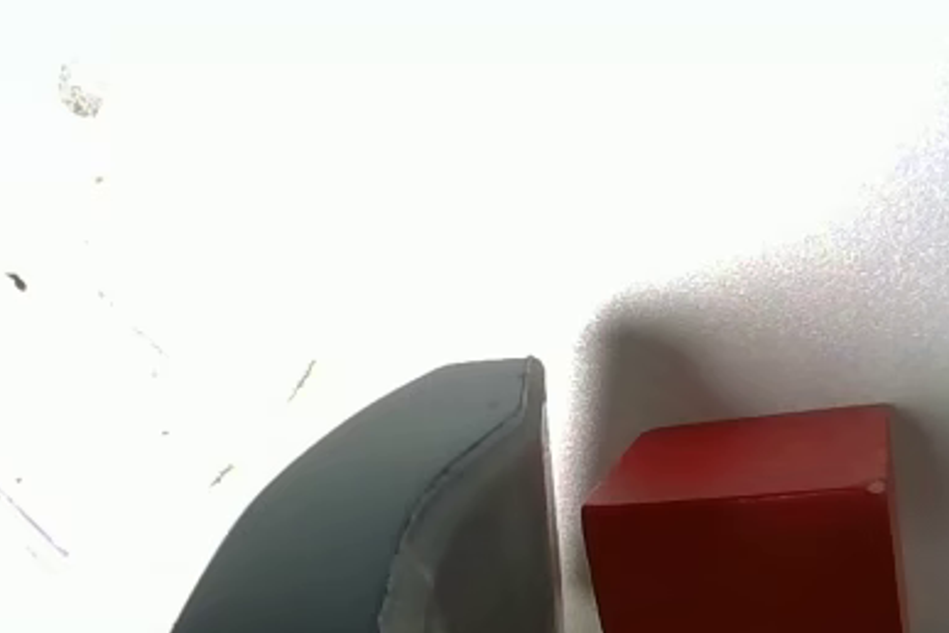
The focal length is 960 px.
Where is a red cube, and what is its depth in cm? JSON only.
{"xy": [741, 536], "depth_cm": 12.5}
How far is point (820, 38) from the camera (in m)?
0.137
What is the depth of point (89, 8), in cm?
17.5
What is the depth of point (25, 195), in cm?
19.3
